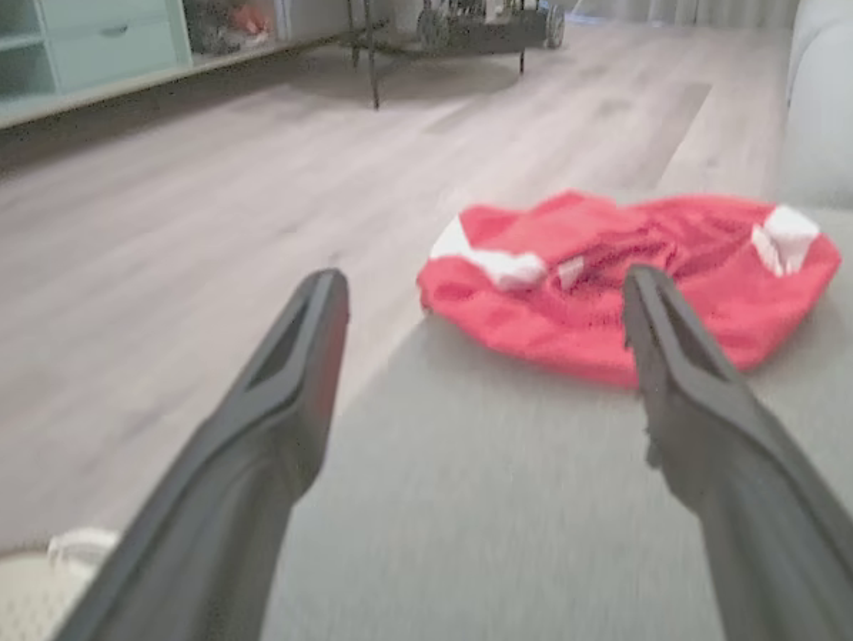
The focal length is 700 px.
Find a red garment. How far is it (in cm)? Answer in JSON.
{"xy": [519, 279], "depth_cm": 42.9}
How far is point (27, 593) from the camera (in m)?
0.544
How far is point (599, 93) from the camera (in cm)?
246.7
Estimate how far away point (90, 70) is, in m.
1.933
